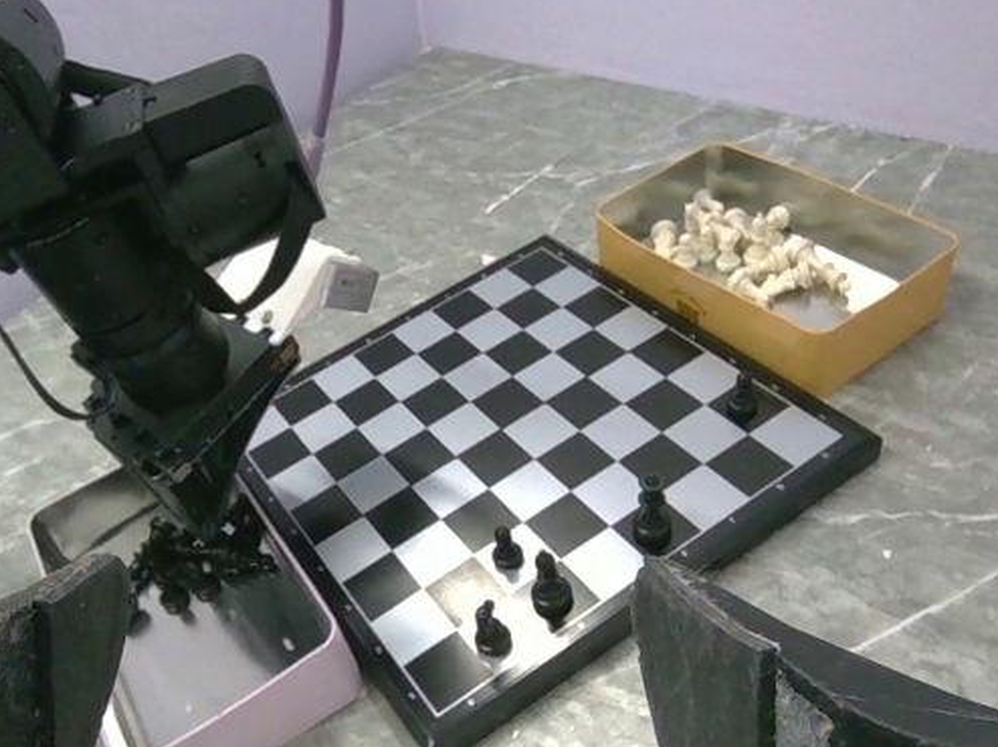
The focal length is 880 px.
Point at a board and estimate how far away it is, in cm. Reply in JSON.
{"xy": [487, 418], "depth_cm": 51.6}
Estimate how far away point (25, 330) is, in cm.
73.4
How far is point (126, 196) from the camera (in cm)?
34.1
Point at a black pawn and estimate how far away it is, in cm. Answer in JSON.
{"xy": [655, 534], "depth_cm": 42.9}
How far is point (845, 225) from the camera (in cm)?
55.5
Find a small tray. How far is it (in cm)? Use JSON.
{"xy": [815, 338], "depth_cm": 46.2}
